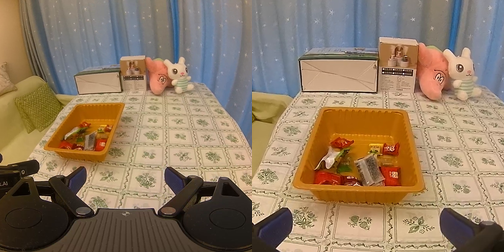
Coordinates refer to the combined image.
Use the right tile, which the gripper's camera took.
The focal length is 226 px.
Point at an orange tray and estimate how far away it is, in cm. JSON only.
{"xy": [360, 115], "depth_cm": 55.4}
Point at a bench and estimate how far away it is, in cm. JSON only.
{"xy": [478, 157], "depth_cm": 51.5}
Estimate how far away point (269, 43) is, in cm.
112.7
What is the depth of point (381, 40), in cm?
70.4
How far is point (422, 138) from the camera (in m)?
0.570
